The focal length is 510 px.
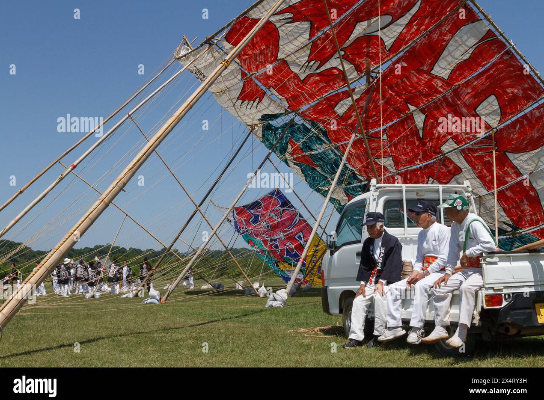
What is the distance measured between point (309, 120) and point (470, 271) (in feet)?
48.8

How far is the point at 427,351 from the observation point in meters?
7.11

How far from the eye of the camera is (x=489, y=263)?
588 centimetres

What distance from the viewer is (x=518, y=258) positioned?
19.9 ft

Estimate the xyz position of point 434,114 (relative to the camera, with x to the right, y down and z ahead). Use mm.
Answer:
(6332, -3316, 19859)

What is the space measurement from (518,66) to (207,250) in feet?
40.6

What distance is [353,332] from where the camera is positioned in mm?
7719

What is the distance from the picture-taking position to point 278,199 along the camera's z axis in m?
23.9

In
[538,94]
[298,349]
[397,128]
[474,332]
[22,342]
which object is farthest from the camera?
[397,128]

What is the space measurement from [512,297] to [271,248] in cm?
1832

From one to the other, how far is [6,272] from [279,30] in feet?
75.8

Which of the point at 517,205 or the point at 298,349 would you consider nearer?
the point at 298,349

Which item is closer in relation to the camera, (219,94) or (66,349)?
(66,349)

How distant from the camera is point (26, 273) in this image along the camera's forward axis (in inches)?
455

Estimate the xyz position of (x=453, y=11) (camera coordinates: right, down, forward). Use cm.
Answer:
(594, -618, 1675)

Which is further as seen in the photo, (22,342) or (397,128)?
(397,128)

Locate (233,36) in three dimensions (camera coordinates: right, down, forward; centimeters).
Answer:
(-125, -529, 1649)

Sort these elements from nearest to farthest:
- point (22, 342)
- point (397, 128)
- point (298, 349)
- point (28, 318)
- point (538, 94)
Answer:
point (298, 349), point (22, 342), point (28, 318), point (538, 94), point (397, 128)

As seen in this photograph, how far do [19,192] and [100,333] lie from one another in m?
4.37

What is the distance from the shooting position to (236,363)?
656 centimetres

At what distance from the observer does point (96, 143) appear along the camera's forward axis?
40.6 feet
